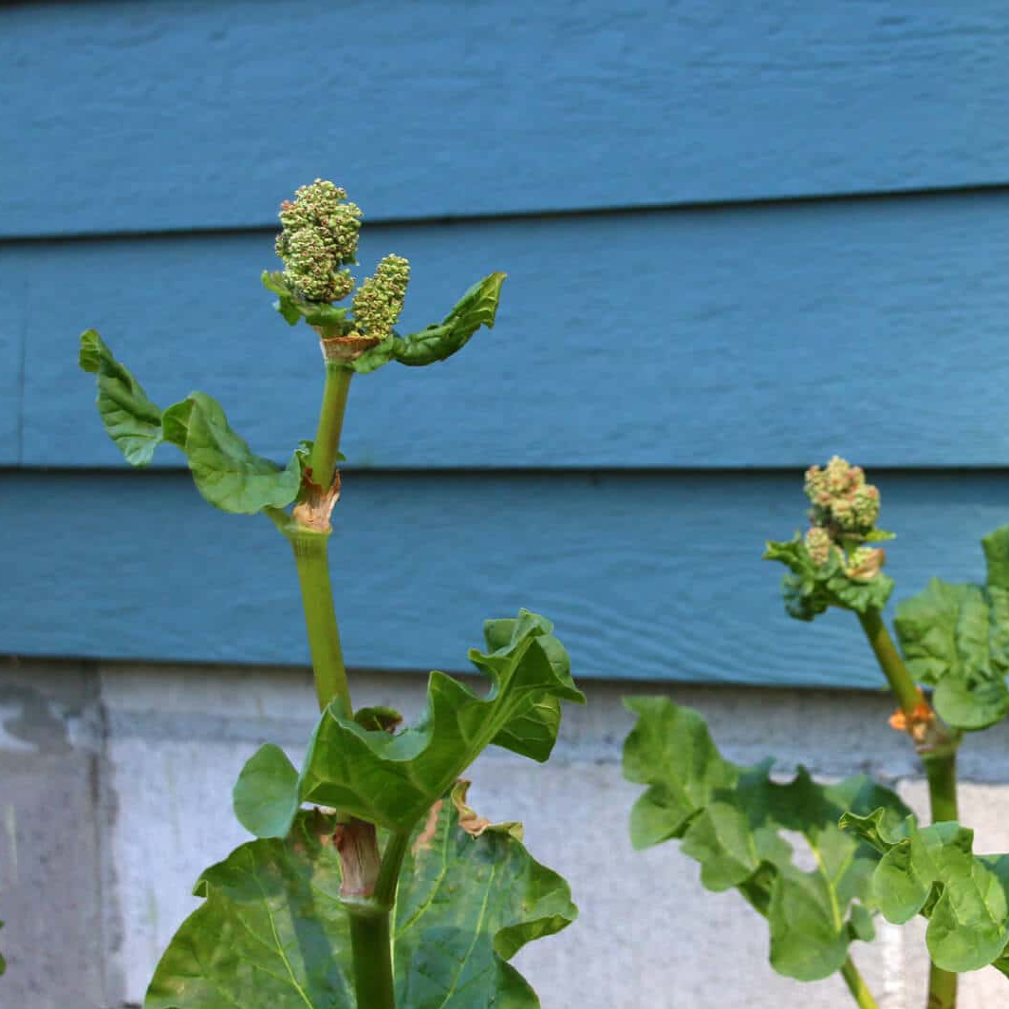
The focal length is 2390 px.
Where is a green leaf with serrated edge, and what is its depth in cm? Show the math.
Position in the image: (304, 950)
Endpoints: (148, 996), (573, 905)
Size in the image = √((573 - 148)² + (996 - 905)²) = 435 px
True size ≈ 18.7 cm
Distance from the camera = focal length · true size / size in the image = 2390 · 18.7 / 435 = 102.7 cm
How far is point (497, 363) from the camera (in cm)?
151.5
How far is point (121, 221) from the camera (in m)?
1.567
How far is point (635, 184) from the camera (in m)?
1.466
